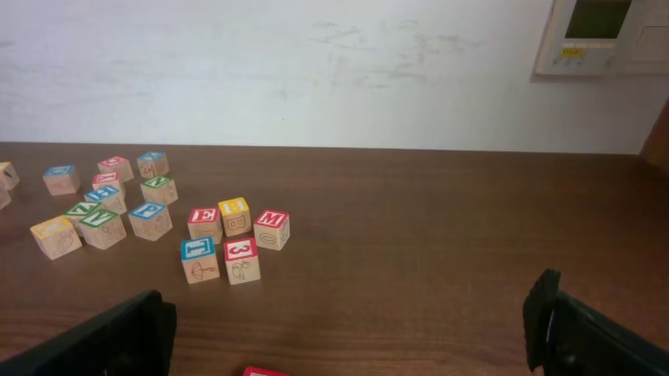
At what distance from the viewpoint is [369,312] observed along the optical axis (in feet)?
0.994

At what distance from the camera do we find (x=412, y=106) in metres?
0.590

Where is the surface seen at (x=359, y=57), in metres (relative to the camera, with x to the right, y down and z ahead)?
(0.045, -0.210, 0.552)

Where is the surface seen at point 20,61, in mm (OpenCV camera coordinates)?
(-519, -210, 562)

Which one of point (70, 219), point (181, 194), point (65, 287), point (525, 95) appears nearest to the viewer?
point (65, 287)

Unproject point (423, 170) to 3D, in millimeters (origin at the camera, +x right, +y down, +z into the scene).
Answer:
(151, -26, 555)

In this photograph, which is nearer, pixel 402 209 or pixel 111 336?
pixel 111 336

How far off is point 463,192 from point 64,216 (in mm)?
505

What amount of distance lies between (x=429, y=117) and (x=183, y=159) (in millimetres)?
433

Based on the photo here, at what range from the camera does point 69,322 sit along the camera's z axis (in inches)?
11.41

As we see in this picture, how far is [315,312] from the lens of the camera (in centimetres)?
30.2

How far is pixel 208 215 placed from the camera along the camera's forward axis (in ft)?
1.243

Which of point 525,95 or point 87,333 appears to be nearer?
point 87,333

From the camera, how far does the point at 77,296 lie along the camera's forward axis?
314 mm

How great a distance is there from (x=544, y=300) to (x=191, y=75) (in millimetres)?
604

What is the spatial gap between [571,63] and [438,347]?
523 millimetres

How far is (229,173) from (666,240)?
58.2cm

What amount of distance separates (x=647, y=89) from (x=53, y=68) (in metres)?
1.003

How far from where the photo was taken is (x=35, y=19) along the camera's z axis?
1.737 feet

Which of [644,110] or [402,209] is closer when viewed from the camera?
[402,209]

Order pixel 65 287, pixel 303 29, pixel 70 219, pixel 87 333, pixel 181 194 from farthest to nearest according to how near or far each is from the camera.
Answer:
pixel 303 29, pixel 181 194, pixel 70 219, pixel 65 287, pixel 87 333

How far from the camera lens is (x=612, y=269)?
0.356 metres

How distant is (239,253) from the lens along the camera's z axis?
326 mm
